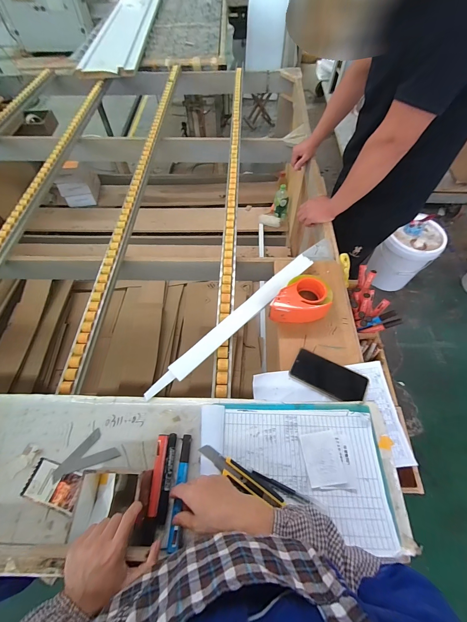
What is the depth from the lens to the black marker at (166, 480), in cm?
48.2
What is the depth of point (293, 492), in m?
0.462
